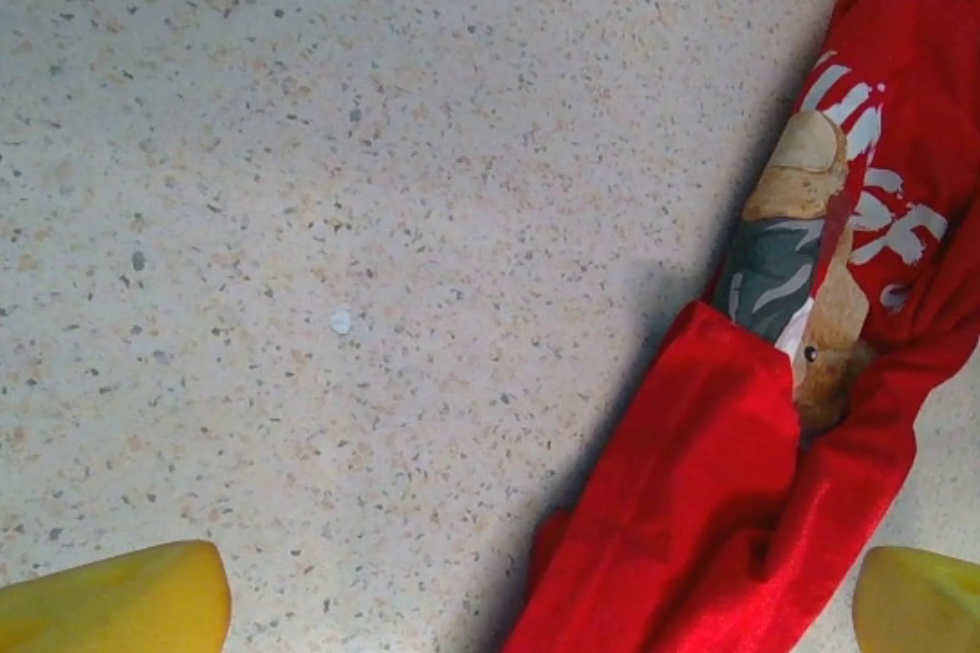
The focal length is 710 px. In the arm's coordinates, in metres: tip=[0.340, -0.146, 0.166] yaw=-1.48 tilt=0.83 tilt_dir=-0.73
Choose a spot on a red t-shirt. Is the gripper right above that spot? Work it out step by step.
Red t-shirt: pixel (764, 491)
Spot straight below the gripper: (230, 457)
Offset right in the image ≈ 0.220 m
Offset up in the image ≈ -0.029 m
Image right, in the arm's axes = (cos(yaw), sin(yaw)) = (cos(-1.48), sin(-1.48)) = (0.091, -0.996)
Image up, in the arm's axes = (-sin(yaw), cos(yaw)) = (0.996, 0.091)
Move = offset right · image right + offset up · image up = 0.220 · (0.091, -0.996) + (-0.029) · (0.996, 0.091) = (-0.009, -0.222) m
Goal = tip + move = (0.340, -0.146) + (-0.009, -0.222) = (0.331, -0.368) m
Length of the move = √((-0.009)² + (-0.222)²) = 0.222 m
Lined up (within 0.02 m)? 0.222 ≥ 0.02, so no
